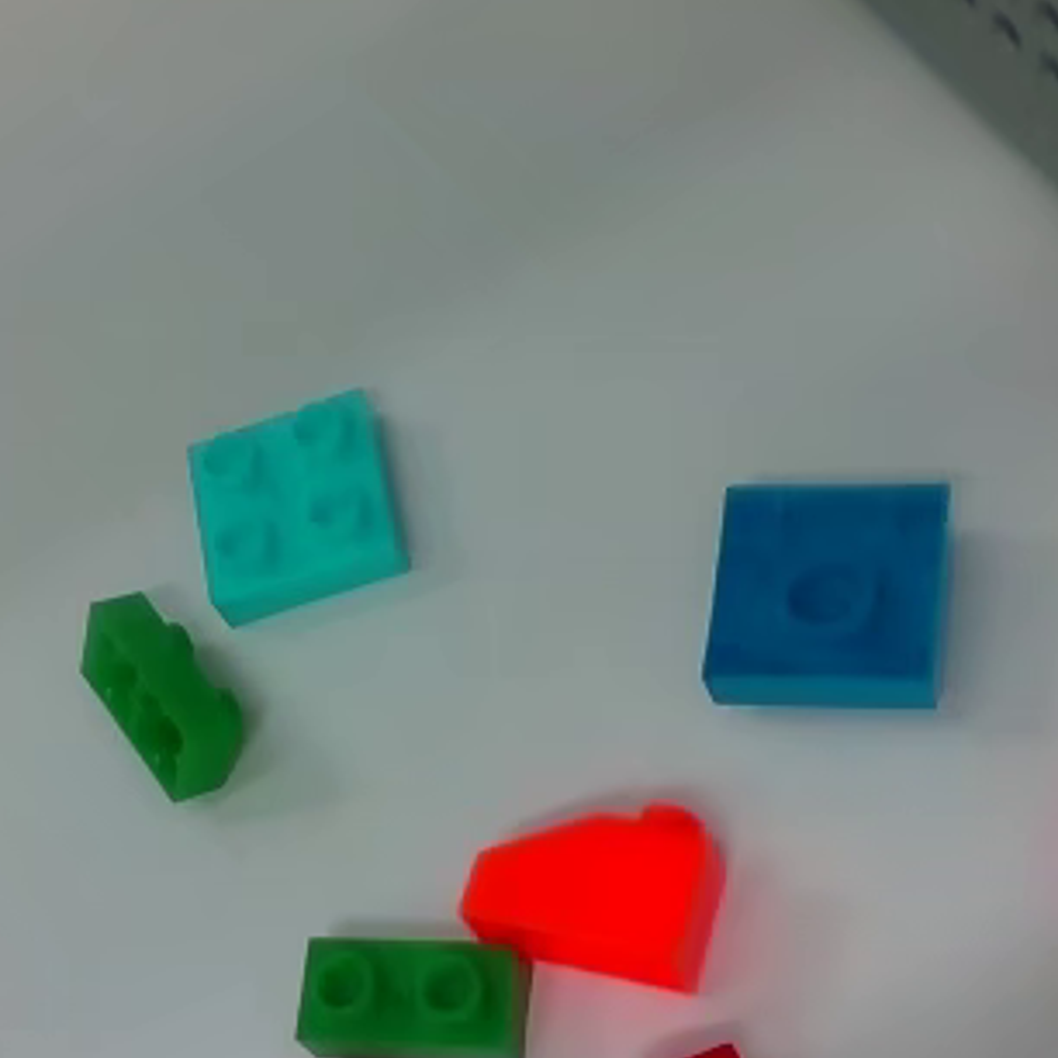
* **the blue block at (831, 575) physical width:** 1.3 in
